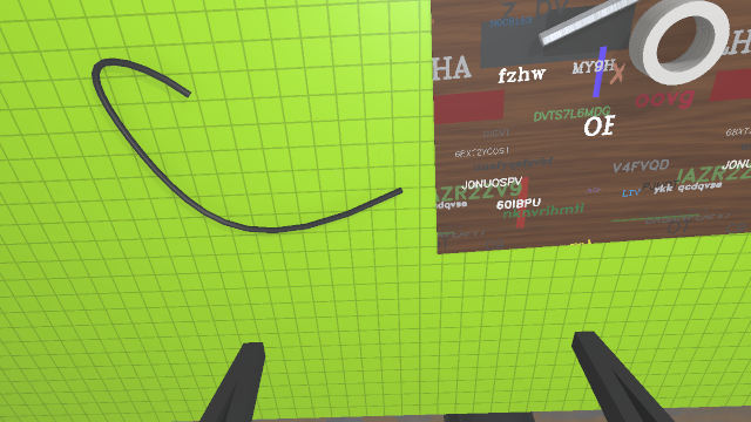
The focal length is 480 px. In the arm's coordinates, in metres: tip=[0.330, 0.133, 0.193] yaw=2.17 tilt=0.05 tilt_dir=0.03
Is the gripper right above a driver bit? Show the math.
Driver bit: pixel (583, 20)
Going straight down, the gripper lands at: (392, 60)
Gap right in the image ≈ 0.113 m
Gap up in the image ≈ 0.025 m
Image right, in the arm's axes = (cos(yaw), sin(yaw)) = (cos(2.17), sin(2.17)) = (-0.564, 0.826)
Image up, in the arm's axes = (-sin(yaw), cos(yaw)) = (-0.826, -0.564)
Move = gap right × image right + gap up × image up = 0.113 × (-0.564, 0.826) + 0.025 × (-0.826, -0.564) = (-0.084, 0.079) m
Goal = tip + move = (0.330, 0.133) + (-0.084, 0.079) = (0.246, 0.212) m
Distance to move = √((-0.084)² + 0.079²) = 0.115 m
Lined up (within 0.02 m)? 0.115 ≥ 0.02, so no
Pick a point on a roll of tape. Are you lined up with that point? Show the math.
Roll of tape: pixel (697, 52)
Going straight down, the gripper lands at: (392, 60)
Gap right in the image ≈ 0.184 m
Gap up in the image ≈ 0.005 m
Image right, in the arm's axes = (cos(yaw), sin(yaw)) = (cos(2.17), sin(2.17)) = (-0.564, 0.826)
Image up, in the arm's axes = (-sin(yaw), cos(yaw)) = (-0.826, -0.564)
Move = gap right × image right + gap up × image up = 0.184 × (-0.564, 0.826) + 0.005 × (-0.826, -0.564) = (-0.108, 0.149) m
Goal = tip + move = (0.330, 0.133) + (-0.108, 0.149) = (0.222, 0.282) m
Distance to move = √((-0.108)² + 0.149²) = 0.184 m
Lined up (within 0.02 m)? 0.184 ≥ 0.02, so no
